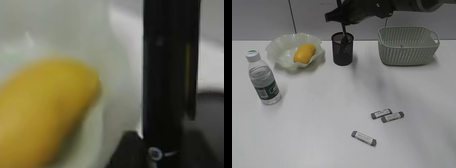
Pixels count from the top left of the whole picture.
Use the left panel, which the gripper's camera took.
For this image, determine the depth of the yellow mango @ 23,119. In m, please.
0.319 metres
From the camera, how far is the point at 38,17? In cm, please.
39.8 centimetres
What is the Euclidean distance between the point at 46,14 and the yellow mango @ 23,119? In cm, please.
11.8 centimetres
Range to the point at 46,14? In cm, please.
39.5 centimetres
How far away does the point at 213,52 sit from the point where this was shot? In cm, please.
37.5 centimetres
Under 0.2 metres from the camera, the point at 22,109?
No
